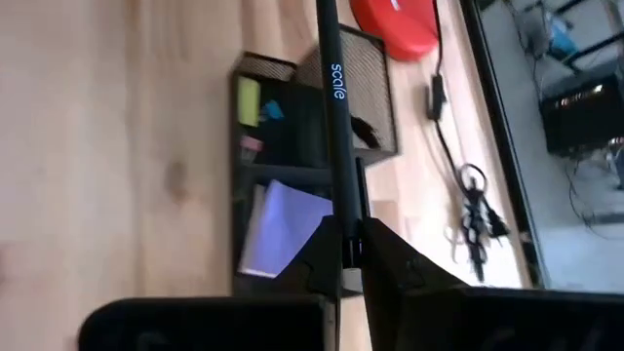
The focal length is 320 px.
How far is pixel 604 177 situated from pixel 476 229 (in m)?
3.39

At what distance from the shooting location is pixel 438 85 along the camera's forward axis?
0.42 metres

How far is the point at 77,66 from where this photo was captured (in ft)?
0.77

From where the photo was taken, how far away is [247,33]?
31.6cm

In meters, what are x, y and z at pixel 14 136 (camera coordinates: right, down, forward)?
(-0.200, -0.027, 0.206)

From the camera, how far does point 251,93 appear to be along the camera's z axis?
0.29 meters

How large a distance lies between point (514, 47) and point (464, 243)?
114.74 inches

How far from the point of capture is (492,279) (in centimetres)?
42.0

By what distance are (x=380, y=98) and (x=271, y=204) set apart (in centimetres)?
12.3

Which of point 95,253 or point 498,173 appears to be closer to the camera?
point 95,253

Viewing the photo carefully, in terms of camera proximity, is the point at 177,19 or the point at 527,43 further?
the point at 527,43

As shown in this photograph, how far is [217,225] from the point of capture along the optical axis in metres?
0.26

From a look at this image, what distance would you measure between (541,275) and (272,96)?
0.46 meters

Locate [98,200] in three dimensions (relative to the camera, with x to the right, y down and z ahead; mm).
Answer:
(-154, 17, 221)

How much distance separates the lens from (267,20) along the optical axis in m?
0.33

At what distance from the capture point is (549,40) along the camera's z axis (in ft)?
8.90

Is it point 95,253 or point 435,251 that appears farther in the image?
point 435,251

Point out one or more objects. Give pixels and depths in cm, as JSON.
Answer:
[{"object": "black pen", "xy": [331, 116], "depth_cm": 11.1}]
